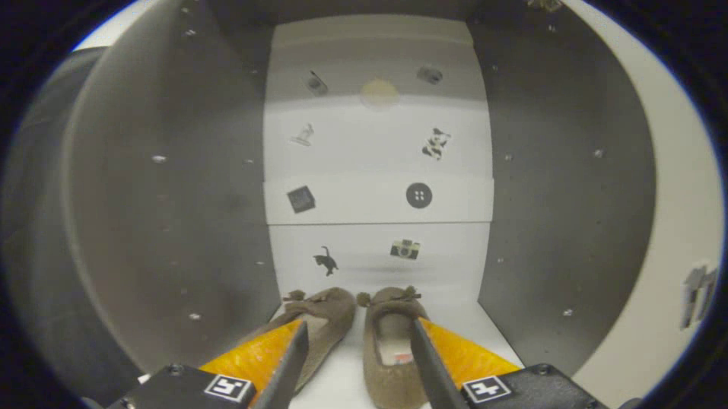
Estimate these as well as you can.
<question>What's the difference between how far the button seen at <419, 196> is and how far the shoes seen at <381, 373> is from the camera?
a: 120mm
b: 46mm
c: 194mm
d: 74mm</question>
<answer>c</answer>
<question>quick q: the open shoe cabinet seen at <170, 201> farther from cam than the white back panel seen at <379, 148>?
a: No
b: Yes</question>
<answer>a</answer>
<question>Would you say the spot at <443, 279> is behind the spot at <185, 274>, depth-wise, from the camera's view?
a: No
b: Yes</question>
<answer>b</answer>
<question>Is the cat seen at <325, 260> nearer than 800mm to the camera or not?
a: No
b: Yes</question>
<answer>b</answer>
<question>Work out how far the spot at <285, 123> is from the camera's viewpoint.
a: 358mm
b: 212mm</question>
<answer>a</answer>
